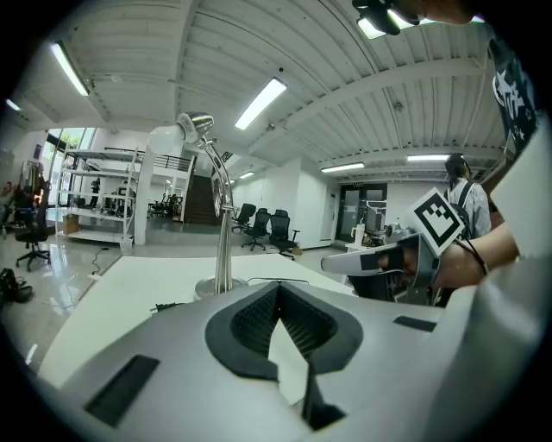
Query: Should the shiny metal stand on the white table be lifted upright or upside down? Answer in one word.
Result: Upright
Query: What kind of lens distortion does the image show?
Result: Strong fisheye, with dark corners
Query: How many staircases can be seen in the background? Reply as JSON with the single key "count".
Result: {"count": 1}
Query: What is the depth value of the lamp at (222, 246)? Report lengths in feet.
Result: 1.0 feet
